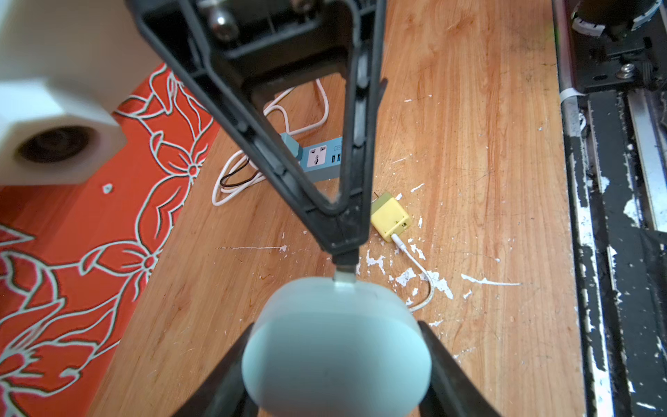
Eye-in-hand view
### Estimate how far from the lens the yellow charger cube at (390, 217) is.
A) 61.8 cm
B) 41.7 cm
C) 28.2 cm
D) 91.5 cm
C

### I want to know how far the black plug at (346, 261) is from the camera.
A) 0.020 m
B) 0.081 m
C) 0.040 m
B

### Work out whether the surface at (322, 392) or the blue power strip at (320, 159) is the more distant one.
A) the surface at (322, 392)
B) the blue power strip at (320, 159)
B

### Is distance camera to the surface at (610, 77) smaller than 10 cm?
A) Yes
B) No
B

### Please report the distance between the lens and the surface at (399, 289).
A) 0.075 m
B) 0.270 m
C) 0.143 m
B

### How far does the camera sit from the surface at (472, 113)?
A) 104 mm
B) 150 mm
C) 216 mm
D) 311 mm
D

